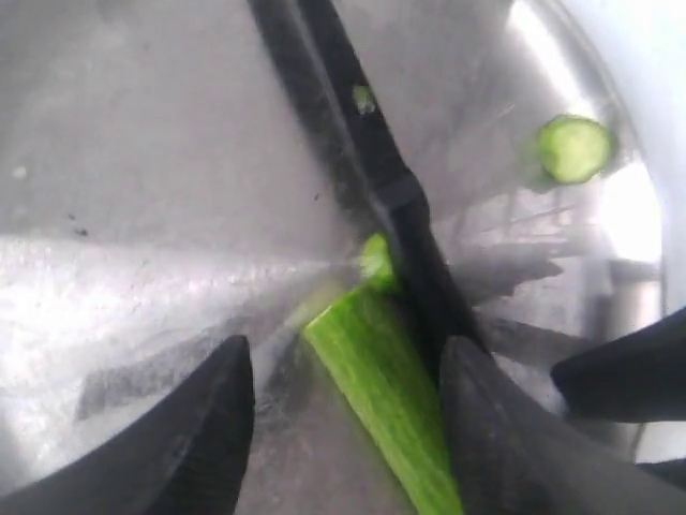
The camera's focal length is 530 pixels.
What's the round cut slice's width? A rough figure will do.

approximately 3 cm

